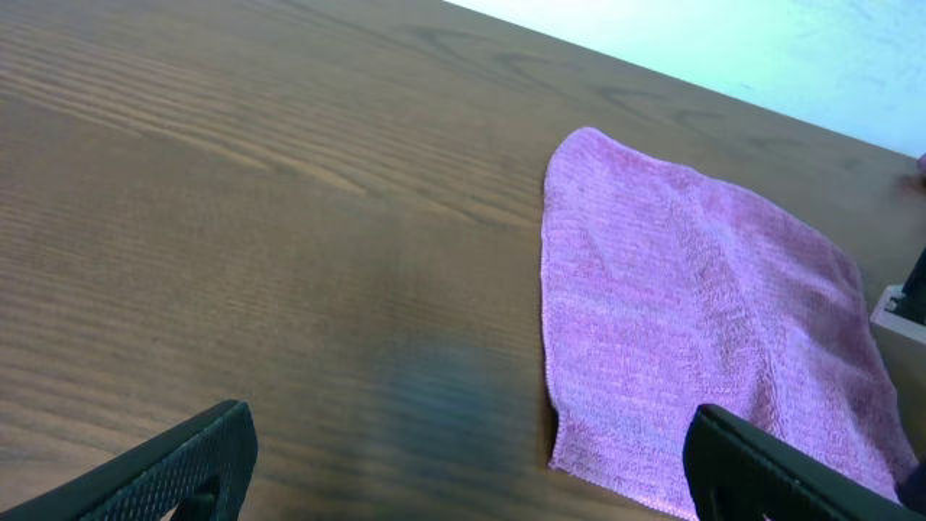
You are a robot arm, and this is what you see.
Laterally, the cloth seen at (x=705, y=304) lies away from the gripper tips by 16.9cm right.
The depth at the cloth seen at (x=705, y=304) is 32.9cm.
